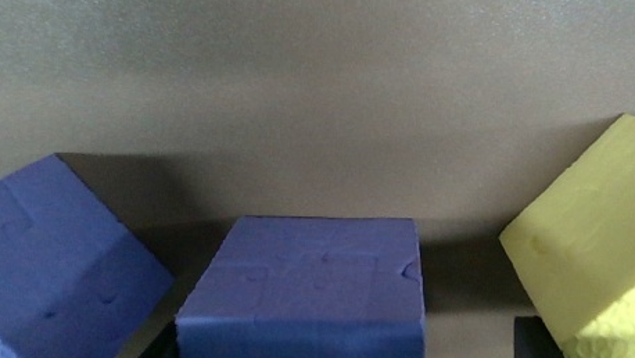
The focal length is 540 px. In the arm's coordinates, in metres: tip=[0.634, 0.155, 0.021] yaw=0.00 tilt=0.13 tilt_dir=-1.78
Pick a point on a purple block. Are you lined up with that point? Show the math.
Purple block: at (304, 344)
Where the gripper would land: (357, 326)
Error right in the image ~ -0.010 m
Error up in the image ~ 0.018 m (measured in the arm's xy plane; from this camera angle, the point appears below the landing spot)
Image right, in the arm's axes = (cos(yaw), sin(yaw)) = (cos(0.00), sin(0.00)) = (1.000, 0.000)
Image up, in the arm's axes = (-sin(yaw), cos(yaw)) = (0.000, 1.000)
Move = error right * image right + error up * image up = -0.010 * (1.000, 0.000) + 0.018 * (0.000, 1.000) = (-0.010, 0.018) m
Target = tip + move = (0.634, 0.155) + (-0.010, 0.018) = (0.624, 0.173) m
Length of the move = sqrt((-0.010)**2 + 0.018**2) = 0.021 m
Lined up (within 0.02 m)? 0.021 >= 0.02, so no
